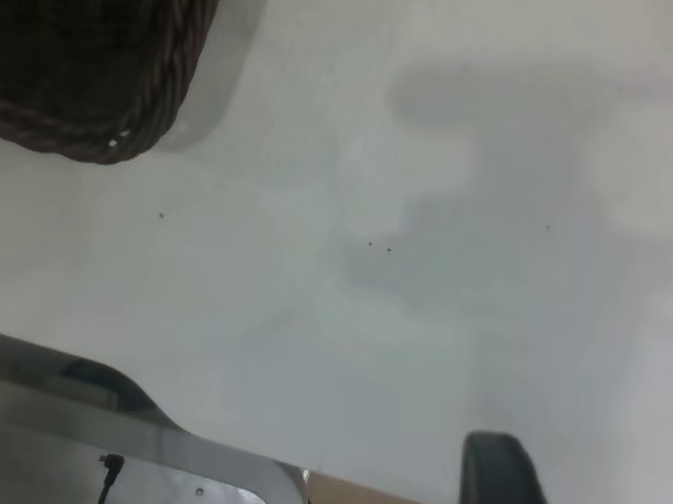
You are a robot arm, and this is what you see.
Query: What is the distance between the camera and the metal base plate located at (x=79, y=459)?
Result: 771 millimeters
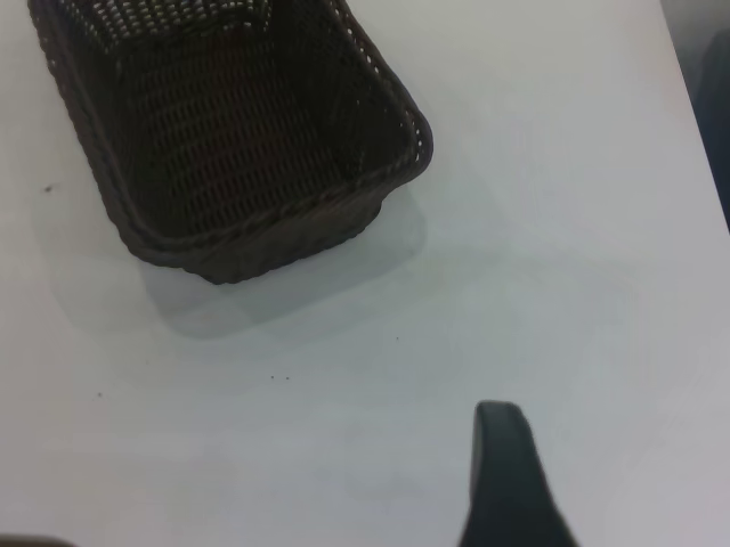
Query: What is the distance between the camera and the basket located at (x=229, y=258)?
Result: 424 millimeters
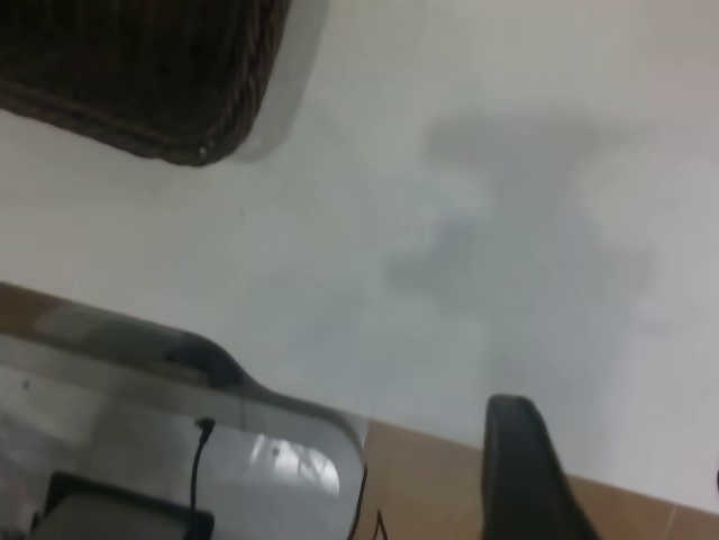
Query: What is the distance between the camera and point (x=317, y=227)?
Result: 437 millimeters
